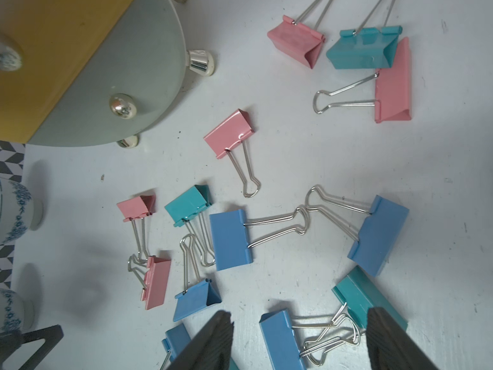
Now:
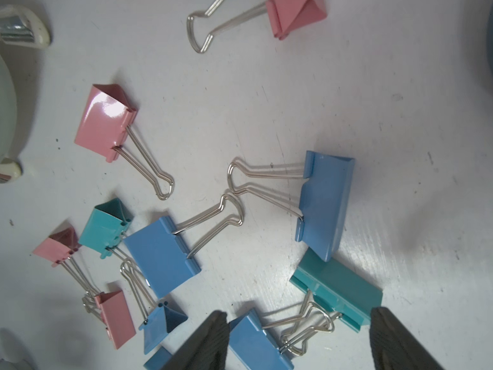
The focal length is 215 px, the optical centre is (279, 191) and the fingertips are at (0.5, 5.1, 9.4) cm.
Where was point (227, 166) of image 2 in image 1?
[308, 188]
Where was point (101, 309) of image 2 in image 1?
[150, 270]
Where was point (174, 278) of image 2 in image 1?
[232, 260]
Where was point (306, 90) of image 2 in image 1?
[384, 157]
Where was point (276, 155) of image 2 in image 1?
[348, 192]
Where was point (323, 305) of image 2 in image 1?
[355, 319]
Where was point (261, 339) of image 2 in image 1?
[289, 337]
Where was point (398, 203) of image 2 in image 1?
[435, 253]
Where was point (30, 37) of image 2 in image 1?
[204, 69]
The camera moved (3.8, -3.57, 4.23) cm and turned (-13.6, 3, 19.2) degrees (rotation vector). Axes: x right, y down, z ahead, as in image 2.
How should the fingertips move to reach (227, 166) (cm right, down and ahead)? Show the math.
Same point in image 1: (308, 188)
Lens distortion: small
Without the rotation = (308, 188) rotated by (13.6, -3, -19.2) degrees = (286, 129)
Parallax in x = 286 - 227 = 59 px
Pixels from centre = 286 - 279 = 7 px
Depth = (focal length * move right - pixels from centre * move ahead) / parallax = (215 * 3.8 - 7 * 4.23) / 59 = (817 - 29.61) / 59 = 787.39 / 59 = 13.3 cm
Right of the camera = (x - centre x) * depth / focal length = (227 - 279) * 13.3 / 215 = -3.2 cm
Down from the camera = (y - centre y) * depth / focal length = (166 - 191) * 13.3 / 215 = -1.5 cm
Offset = (right, down, depth) - fingertips = (-3.2, -1.5, 13.3) - (0.5, 5.1, 9.4) = (-3.7, -6.6, 3.9) cm
Between the fingers? no
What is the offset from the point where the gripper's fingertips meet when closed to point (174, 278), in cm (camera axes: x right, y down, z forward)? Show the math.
Same point in image 1: (232, 260)
Lens distortion: small
Without the rotation = (232, 260) rotated by (13.6, -3, -19.2) degrees = (239, 221)
Parallax in x = 239 - 174 = 65 px
Pixels from centre = 239 - 279 = -40 px
Depth = (focal length * move right - pixels from centre * move ahead) / parallax = (215 * 3.8 - (-40) * 4.23) / 65 = (817 - (-169.2)) / 65 = 986.2 / 65 = 15.2 cm
Right of the camera ~ -7.5 cm
Down from the camera ~ 5.8 cm
Offset = (right, down, depth) - fingertips = (-7.5, 5.8, 15.2) - (0.5, 5.1, 9.4) = (-8.0, 0.7, 5.8) cm
Between the fingers? no
